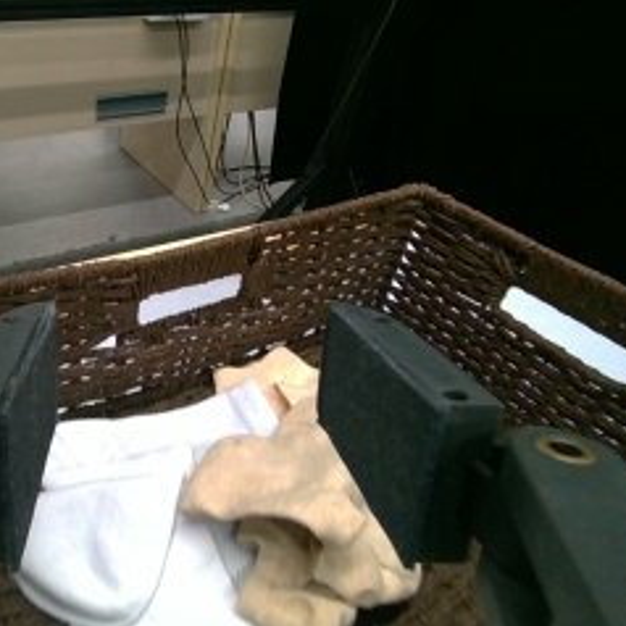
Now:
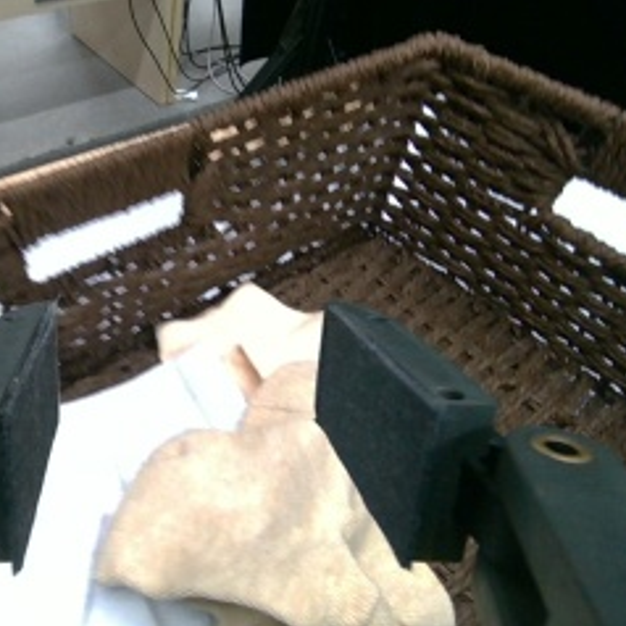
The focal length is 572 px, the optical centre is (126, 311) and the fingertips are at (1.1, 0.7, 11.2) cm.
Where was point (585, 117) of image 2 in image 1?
[516, 245]
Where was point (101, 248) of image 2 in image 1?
[185, 306]
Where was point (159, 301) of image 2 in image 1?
[217, 350]
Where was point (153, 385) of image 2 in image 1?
[211, 408]
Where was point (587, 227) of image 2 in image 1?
[523, 320]
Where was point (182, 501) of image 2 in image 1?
[239, 468]
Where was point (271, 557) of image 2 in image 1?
[298, 495]
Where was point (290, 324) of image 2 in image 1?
[311, 377]
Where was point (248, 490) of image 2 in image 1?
[282, 466]
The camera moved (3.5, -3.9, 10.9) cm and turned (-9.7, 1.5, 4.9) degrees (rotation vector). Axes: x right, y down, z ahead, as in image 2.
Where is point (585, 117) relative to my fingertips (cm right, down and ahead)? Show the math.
Same point in image 1: (516, 245)
Lens distortion: small
Corrected for the turn = (516, 245) rotated by (9.7, -1.5, -4.9) degrees = (498, 112)
Parallax in x = 498 - 585 = -87 px
Pixels from centre = 498 - 126 = 372 px
Depth = (focal length × move right - pixels from centre × move ahead) / parallax = (572 × 3.5 - 372 × 10.9) / (-87) = (2002 - 4054.8) / (-87) = -2052.8 / (-87) = 23.6 cm
Right of the camera ≈ 19.2 cm
Down from the camera ≈ -8.2 cm
Offset = (right, down, depth) - fingertips = (19.2, -8.2, 23.6) - (1.1, 0.7, 11.2) = (18.1, -8.9, 12.4) cm
If I closed now, would that point be between the fingertips? no
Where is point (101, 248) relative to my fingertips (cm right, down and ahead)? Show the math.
Same point in image 1: (185, 306)
Lens distortion: small
Corrected for the turn = (185, 306) rotated by (9.7, -1.5, -4.9) degrees = (166, 204)
Parallax in x = 166 - 101 = 65 px
Pixels from centre = 166 - 126 = 40 px
Depth = (focal length × move right - pixels from centre × move ahead) / parallax = (572 × 3.5 - 40 × 10.9) / 65 = (2002 - 436) / 65 = 1566 / 65 = 24.1 cm
Right of the camera = (x - centre x) × depth / focal length = (101 - 126) × 24.1 / 572 = -1.1 cm
Down from the camera = (y - centre y) × depth / focal length = (248 - 311) × 24.1 / 572 = -2.7 cm
Offset = (right, down, depth) - fingertips = (-1.1, -2.7, 24.1) - (1.1, 0.7, 11.2) = (-2.2, -3.4, 12.9) cm
If I closed now, would that point be between the fingertips? no
